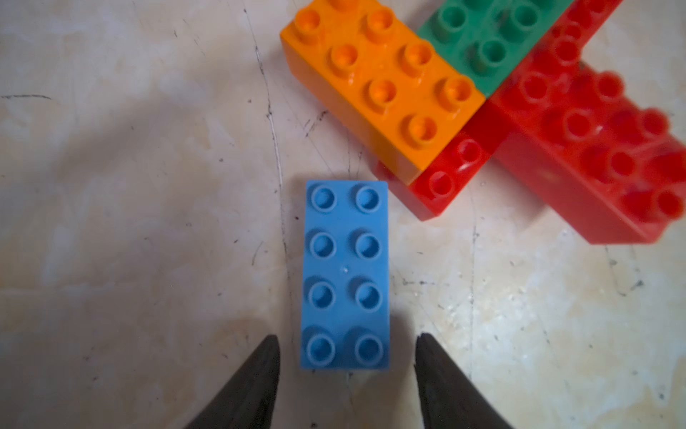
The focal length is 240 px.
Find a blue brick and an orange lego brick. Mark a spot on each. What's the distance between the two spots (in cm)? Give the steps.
Blue brick: pixel (346, 322), depth ≈ 8.3 cm
Orange lego brick: pixel (377, 75), depth ≈ 7.5 cm
Gap in the image plane ≈ 7.6 cm
Depth gap = 8.3 − 7.5 = 0.8 cm
Distance = √(gap in the image plane² + depth gap²) = √(7.6² + 0.8²) = 7.6 cm
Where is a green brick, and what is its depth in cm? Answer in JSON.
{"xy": [484, 34], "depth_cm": 7.7}
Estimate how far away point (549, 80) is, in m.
0.073
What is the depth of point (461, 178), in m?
0.090
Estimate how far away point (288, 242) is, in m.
0.107
